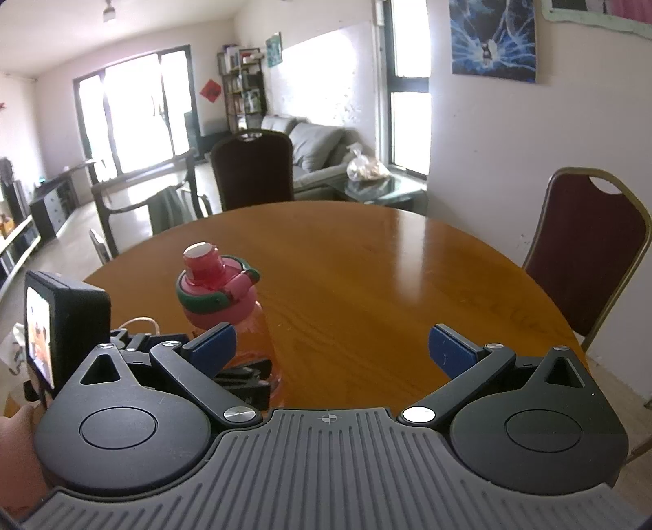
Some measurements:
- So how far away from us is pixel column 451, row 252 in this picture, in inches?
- ~22.6 inches.
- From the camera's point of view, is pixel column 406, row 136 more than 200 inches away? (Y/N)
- N.
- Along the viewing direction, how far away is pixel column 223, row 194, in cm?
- ~141.5 centimetres.
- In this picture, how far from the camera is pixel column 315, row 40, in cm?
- ~239.4 centimetres.
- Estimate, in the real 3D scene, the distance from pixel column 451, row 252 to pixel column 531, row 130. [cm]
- ~106.5 centimetres.
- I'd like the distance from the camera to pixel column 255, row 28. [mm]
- ~3461 millimetres.
